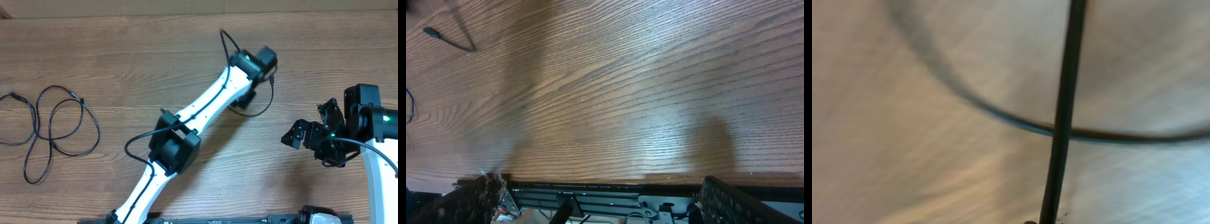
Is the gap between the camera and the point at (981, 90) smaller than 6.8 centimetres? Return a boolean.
false
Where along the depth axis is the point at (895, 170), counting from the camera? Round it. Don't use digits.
twenty centimetres
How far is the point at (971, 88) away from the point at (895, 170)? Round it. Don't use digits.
eight centimetres
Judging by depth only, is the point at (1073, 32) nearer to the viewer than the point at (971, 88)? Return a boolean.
true
